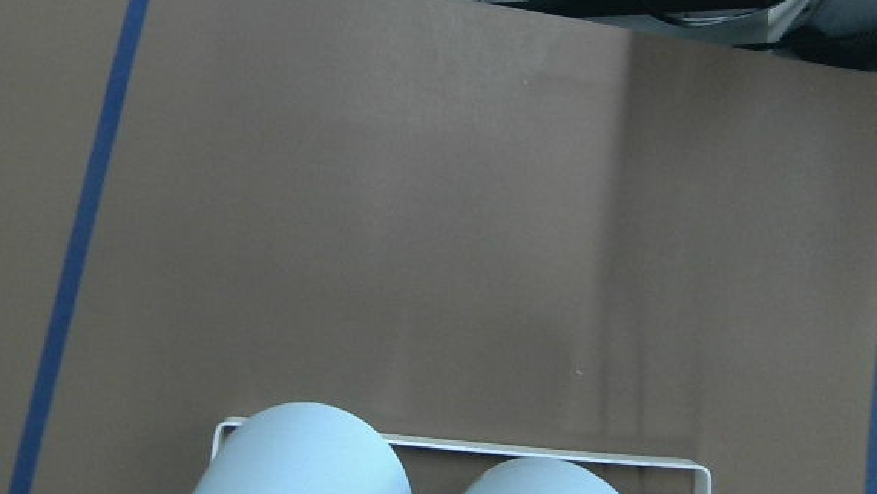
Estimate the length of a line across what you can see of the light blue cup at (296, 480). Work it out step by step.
Real size ~ 6.7 cm
Opposite edges: (201, 480), (407, 480)
Size in the image = 407 - 201 = 206 px
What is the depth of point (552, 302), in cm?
34.6
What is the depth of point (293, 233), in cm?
34.7
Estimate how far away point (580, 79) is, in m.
0.36
